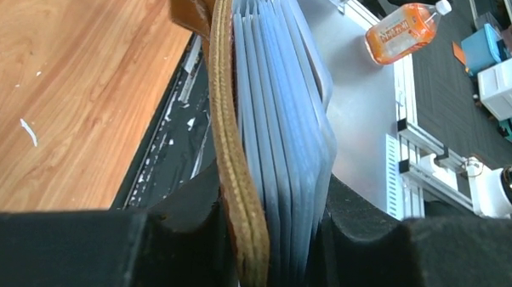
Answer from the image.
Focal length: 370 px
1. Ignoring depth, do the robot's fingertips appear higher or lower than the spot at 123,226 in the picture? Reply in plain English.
In the picture, the robot's fingertips appear higher than the spot at 123,226.
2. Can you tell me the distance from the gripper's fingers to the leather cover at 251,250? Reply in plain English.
Distance from the fingertips to the leather cover at 251,250: 8.9 centimeters.
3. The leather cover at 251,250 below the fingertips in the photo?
Yes.
